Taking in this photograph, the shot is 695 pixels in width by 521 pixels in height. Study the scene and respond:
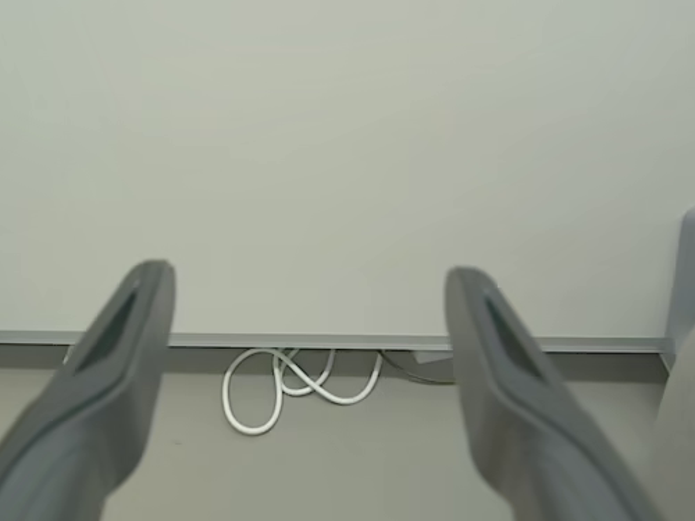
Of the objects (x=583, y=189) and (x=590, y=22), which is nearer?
(x=590, y=22)

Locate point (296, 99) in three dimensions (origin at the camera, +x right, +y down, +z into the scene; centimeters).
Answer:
(-5.3, -16.1, 67.9)

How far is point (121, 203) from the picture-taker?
2.515 ft

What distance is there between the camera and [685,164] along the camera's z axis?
666 millimetres

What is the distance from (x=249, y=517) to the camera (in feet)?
2.30

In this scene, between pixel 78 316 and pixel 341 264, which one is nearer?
pixel 341 264

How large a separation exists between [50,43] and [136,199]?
7.30 inches

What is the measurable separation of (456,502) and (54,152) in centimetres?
57.1

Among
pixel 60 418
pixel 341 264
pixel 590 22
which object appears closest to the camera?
pixel 60 418

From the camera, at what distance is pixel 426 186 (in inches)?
27.95

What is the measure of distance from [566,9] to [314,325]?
1.431 feet

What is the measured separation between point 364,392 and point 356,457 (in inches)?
4.13

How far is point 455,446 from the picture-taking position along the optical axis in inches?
30.09

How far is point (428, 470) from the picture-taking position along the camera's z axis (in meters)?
0.74

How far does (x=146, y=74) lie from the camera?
0.68 meters

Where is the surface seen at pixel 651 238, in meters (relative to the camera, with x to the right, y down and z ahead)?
(0.307, -0.023, 0.709)

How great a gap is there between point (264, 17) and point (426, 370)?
468mm

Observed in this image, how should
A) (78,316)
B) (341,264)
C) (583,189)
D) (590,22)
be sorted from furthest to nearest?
(78,316) → (341,264) → (583,189) → (590,22)

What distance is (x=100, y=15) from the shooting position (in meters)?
0.66

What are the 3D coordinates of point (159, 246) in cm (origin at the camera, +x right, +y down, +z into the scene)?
(-22.2, -1.6, 78.7)

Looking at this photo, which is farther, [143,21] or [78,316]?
[78,316]

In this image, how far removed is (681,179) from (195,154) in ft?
1.61

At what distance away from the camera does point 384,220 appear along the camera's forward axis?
73.6cm
